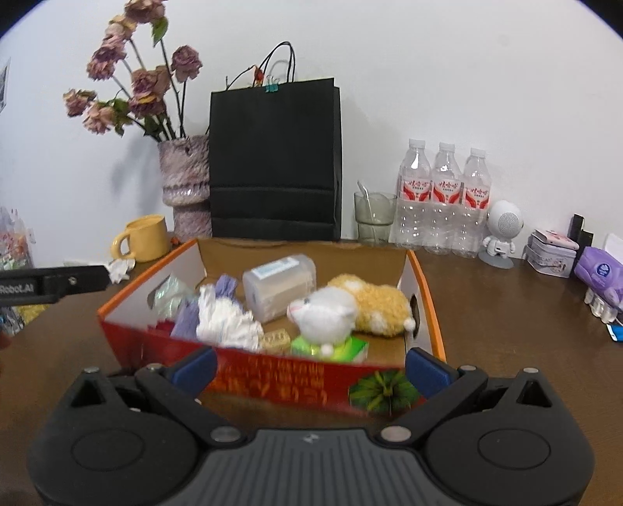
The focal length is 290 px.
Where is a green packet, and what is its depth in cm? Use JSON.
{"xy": [353, 352], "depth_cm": 27.6}
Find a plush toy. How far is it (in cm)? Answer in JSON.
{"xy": [384, 313], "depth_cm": 29.7}
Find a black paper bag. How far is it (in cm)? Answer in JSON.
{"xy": [275, 146], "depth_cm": 47.5}
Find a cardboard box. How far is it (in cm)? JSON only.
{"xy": [291, 380], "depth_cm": 21.5}
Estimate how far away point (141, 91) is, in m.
0.37
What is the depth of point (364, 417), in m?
0.23
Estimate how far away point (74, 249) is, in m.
0.90
